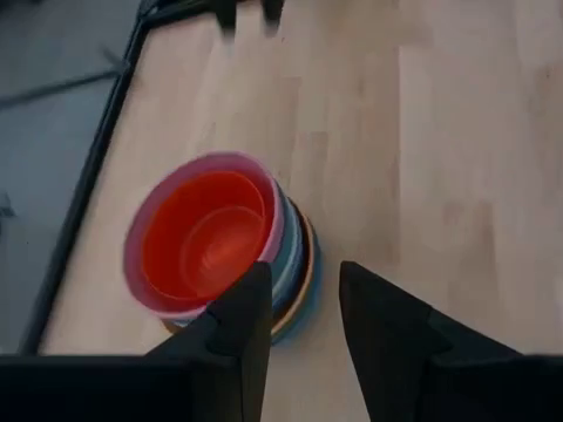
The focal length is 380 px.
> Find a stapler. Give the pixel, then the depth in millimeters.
I can't tell, because I don't see any stapler.
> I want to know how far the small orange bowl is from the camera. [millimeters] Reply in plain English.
Measured from the camera, the small orange bowl is 356 mm away.
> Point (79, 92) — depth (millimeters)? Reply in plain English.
The camera sees point (79, 92) at a depth of 2068 mm.
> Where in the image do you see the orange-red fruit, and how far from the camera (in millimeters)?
This image doesn't seem to have an orange-red fruit in it.
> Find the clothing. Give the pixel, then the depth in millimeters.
I don't see any clothing in this image.
